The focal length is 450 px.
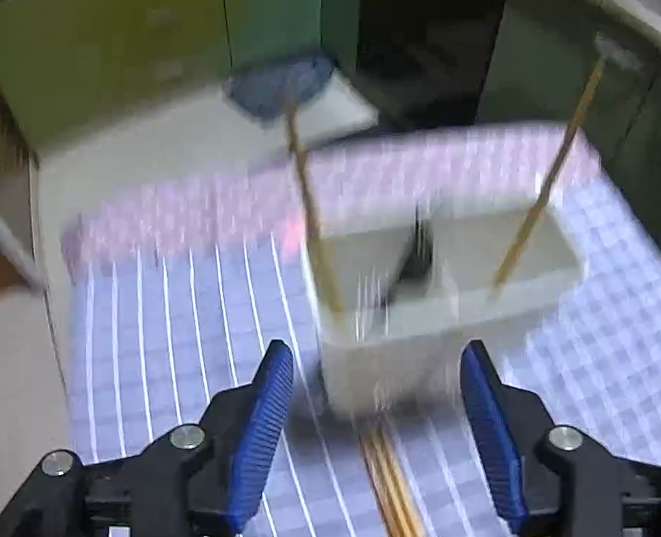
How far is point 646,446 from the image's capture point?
0.287 m

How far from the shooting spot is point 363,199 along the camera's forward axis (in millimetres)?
434

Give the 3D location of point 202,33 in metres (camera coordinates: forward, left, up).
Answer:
(1.430, 0.488, 0.846)

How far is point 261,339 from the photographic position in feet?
1.159

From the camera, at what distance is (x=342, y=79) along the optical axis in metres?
1.715

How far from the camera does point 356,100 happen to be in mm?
1678

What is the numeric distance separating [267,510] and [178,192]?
0.313m

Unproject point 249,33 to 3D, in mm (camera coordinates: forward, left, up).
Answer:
(1531, 328, 892)

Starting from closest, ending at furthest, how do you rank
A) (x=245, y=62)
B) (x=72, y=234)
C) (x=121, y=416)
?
(x=121, y=416) < (x=72, y=234) < (x=245, y=62)

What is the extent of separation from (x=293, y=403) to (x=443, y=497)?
13.0 cm

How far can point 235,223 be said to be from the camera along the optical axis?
16.39 inches

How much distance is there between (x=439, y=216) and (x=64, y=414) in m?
1.147

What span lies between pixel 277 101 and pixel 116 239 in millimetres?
1383

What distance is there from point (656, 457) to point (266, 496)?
0.316 metres

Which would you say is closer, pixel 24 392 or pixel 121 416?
pixel 121 416

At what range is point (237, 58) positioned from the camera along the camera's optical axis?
1601 millimetres

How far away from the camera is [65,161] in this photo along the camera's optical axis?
1.501 m

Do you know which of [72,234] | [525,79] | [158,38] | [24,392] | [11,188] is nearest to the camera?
[72,234]

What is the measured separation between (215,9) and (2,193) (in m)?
0.951

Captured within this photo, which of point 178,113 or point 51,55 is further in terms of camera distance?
point 178,113

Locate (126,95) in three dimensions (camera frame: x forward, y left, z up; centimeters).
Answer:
(147.5, 78.3, 63.2)

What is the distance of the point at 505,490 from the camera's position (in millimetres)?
70

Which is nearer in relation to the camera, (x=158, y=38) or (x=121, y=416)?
(x=121, y=416)
